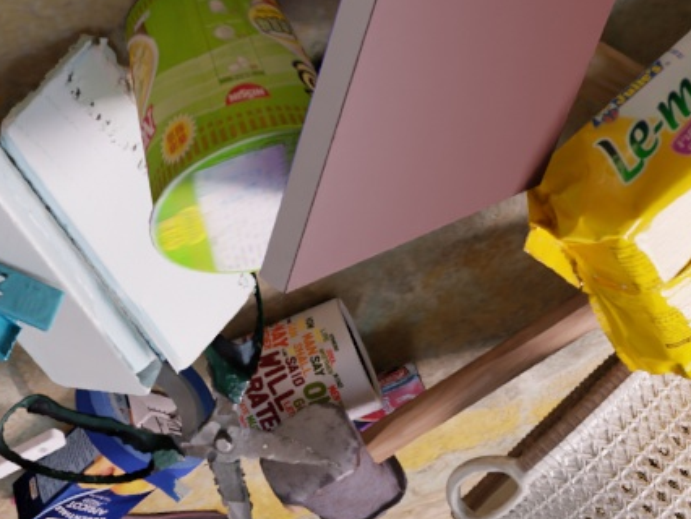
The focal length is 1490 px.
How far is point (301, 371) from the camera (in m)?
0.907
